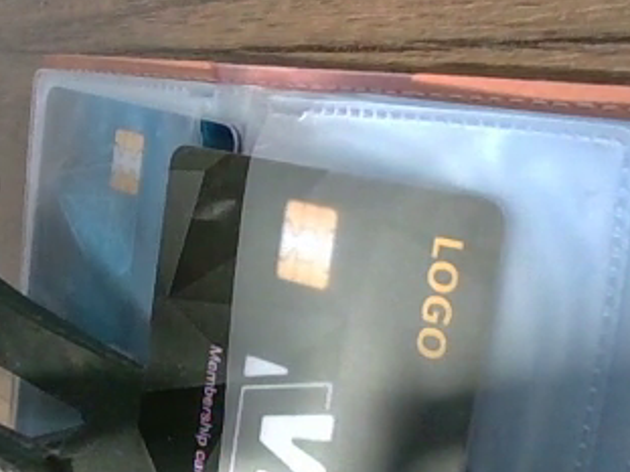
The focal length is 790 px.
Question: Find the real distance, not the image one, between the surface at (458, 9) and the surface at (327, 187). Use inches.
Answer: 1.2 in.

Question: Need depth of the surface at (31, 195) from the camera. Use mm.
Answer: 165 mm.

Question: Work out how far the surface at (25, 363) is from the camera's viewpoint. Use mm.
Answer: 137 mm.

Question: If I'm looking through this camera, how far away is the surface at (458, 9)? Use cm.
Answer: 10.6 cm.

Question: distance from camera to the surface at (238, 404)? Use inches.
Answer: 4.5 in.

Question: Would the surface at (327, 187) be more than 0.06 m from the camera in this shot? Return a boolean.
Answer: True

